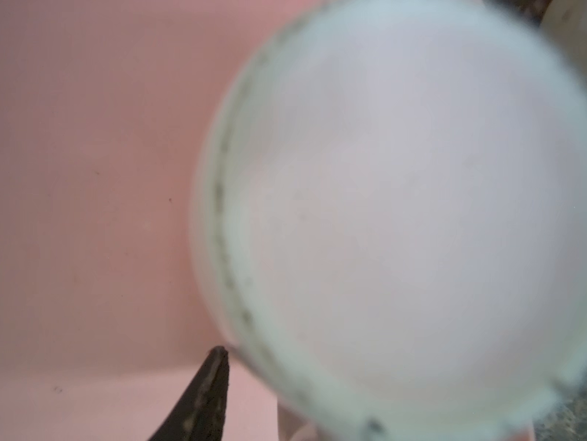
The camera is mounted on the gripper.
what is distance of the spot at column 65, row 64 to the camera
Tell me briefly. Around 11.8 centimetres.
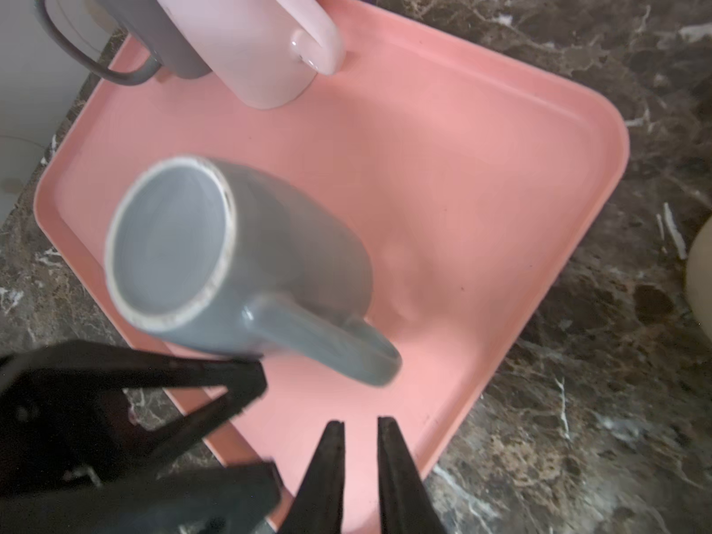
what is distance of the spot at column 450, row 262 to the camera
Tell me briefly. Around 16.6 centimetres.
